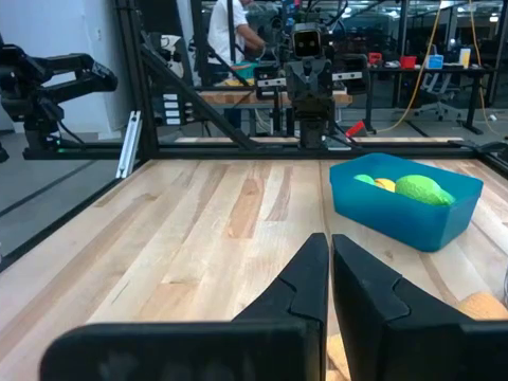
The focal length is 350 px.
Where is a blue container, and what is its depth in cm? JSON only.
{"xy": [424, 225], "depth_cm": 41.3}
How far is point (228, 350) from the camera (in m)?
0.036
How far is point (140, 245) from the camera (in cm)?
43.9
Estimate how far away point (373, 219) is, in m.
0.470
